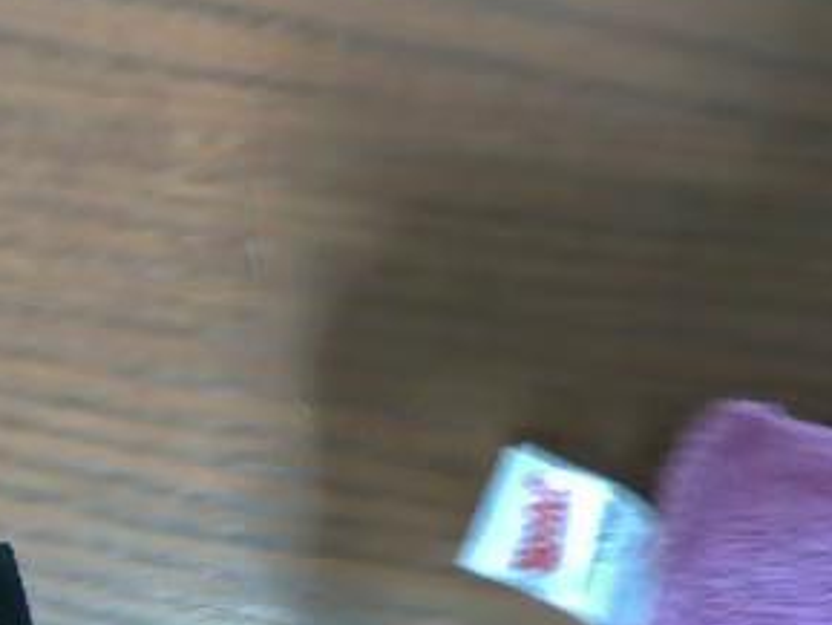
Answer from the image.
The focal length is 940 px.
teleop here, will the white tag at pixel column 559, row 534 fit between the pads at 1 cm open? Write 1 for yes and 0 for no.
0
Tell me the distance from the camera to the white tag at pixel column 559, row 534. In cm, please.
15.2 cm
